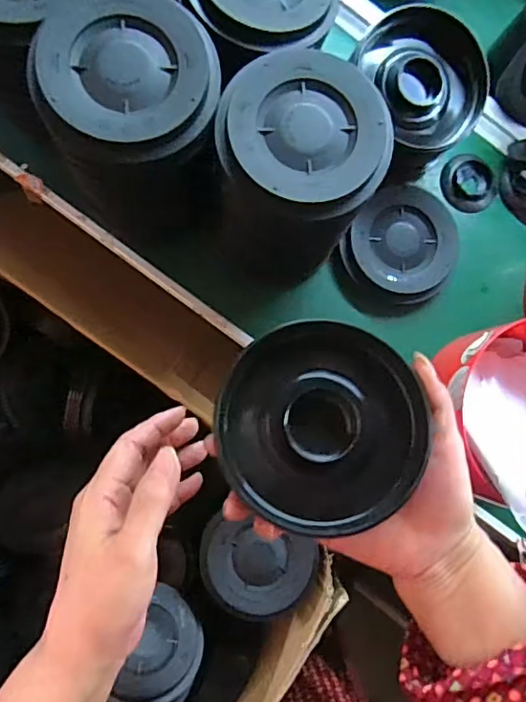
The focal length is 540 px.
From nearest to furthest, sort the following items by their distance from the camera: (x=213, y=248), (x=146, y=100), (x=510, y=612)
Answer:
1. (x=510, y=612)
2. (x=146, y=100)
3. (x=213, y=248)

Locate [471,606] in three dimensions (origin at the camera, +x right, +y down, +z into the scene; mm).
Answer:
(124, 152, 324)

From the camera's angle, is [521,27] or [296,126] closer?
[296,126]

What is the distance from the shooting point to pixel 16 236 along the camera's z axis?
1.840 feet

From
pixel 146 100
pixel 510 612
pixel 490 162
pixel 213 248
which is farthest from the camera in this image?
pixel 490 162

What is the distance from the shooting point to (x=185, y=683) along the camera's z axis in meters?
0.548

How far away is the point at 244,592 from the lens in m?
0.556

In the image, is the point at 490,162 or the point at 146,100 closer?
the point at 146,100

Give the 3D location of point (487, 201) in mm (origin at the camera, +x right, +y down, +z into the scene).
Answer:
(240, -160, 586)

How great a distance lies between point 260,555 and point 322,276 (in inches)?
11.73

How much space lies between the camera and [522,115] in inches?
23.37

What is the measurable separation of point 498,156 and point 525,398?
0.846 ft

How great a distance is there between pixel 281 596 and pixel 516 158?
517mm

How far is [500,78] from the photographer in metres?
0.592

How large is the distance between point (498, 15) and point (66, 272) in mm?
553

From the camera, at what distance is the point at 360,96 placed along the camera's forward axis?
37.8 cm

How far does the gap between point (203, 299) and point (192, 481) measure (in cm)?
20.7

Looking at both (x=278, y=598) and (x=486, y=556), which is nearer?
(x=486, y=556)

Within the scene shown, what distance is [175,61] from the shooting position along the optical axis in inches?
14.22

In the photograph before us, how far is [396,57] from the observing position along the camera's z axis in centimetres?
48.4

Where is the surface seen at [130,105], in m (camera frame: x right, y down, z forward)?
(-0.086, -0.160, 0.355)

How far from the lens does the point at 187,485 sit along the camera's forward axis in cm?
39.0

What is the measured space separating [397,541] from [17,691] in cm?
22.4
